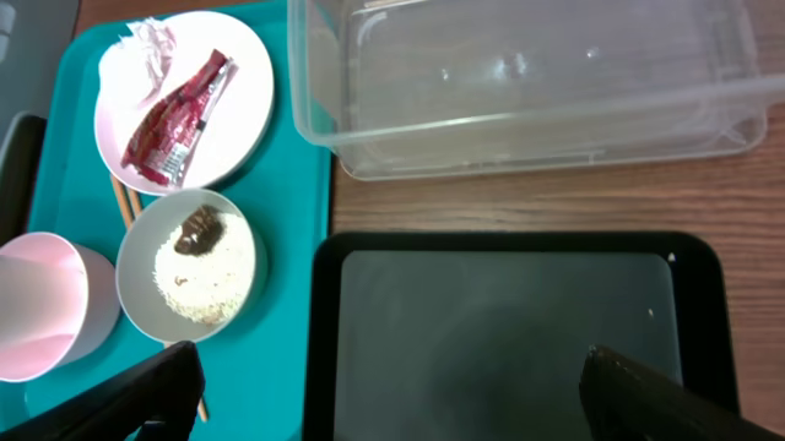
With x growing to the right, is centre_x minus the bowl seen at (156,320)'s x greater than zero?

yes

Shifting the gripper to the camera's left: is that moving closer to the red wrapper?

yes

